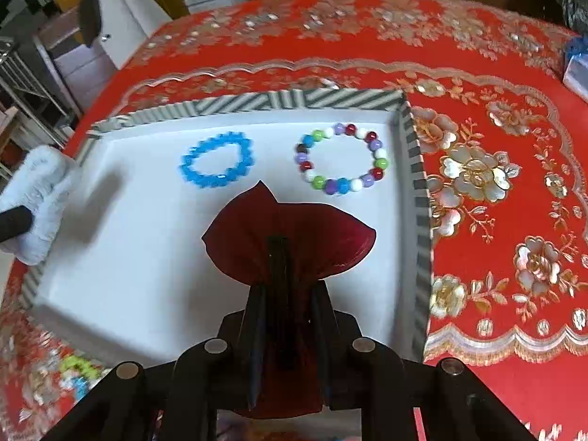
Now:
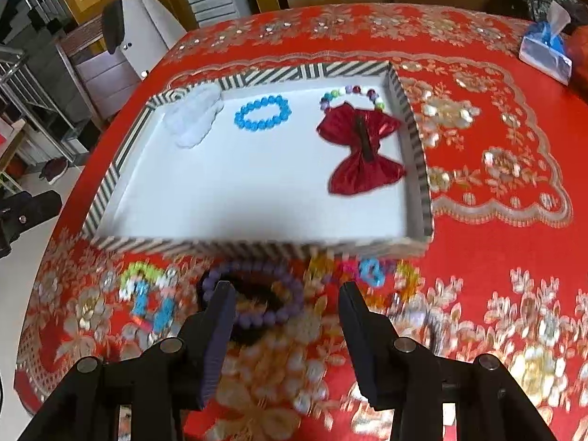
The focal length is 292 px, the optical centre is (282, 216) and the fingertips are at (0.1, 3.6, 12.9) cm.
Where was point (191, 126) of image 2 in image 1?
[135, 168]
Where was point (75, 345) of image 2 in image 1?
[34, 414]
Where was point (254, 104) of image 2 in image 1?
[208, 144]
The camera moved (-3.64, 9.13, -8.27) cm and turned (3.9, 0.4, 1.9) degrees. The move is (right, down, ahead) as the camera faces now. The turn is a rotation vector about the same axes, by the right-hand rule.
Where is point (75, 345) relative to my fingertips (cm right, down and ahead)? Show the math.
Same point in image 1: (34, 414)
Lens distortion: too large to triangulate
Estimated depth ≈ 22.8 cm
Right of the camera ≈ -21.9 cm
Down from the camera ≈ 13.7 cm
Offset = (right, down, depth) − fingertips = (-21.9, 13.7, 22.8) − (0.1, 3.6, 12.9) = (-22.0, 10.1, 9.9) cm
Would closing now pinch that exact spot? no
